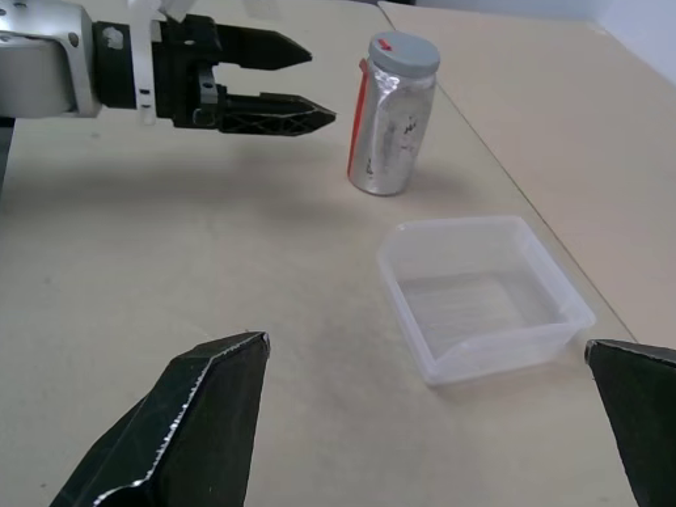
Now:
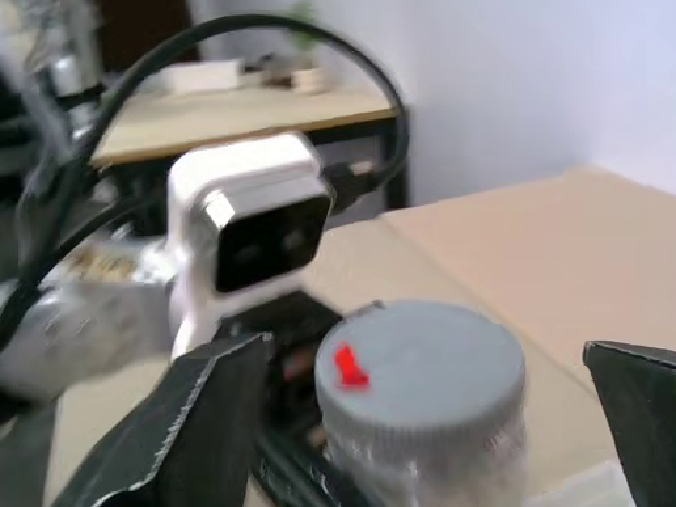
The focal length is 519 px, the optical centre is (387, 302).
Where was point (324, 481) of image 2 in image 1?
moved
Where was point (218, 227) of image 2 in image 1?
out of view
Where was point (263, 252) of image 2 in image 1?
out of view
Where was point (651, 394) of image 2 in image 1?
on the gripper
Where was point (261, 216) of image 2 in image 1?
out of view
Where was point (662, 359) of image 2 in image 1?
on the gripper
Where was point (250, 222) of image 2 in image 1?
out of view
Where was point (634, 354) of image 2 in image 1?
on the gripper
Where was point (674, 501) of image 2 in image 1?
on the gripper
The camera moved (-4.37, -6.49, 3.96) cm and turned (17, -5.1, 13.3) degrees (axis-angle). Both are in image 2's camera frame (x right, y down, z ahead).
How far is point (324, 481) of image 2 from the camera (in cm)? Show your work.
Same point in image 1: it moved, so can't triangulate
Estimated depth ≈ 13.2 cm
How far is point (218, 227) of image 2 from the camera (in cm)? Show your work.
Same point in image 1: out of view, so can't triangulate
Estimated depth ≈ 16.5 cm
